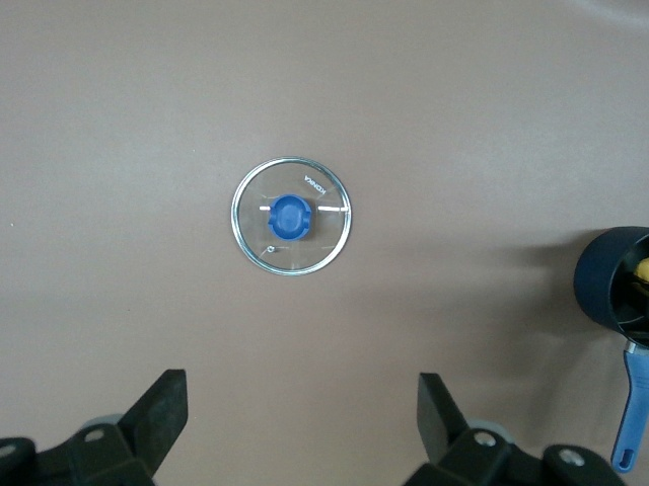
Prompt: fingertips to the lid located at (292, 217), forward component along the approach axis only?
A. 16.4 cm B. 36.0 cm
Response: B

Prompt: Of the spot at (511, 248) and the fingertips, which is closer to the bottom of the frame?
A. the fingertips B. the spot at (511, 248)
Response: A

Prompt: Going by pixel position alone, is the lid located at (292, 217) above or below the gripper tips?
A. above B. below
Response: A

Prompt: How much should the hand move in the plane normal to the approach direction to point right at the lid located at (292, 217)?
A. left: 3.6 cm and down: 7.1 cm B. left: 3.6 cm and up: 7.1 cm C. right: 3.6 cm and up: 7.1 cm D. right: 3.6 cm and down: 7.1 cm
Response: B

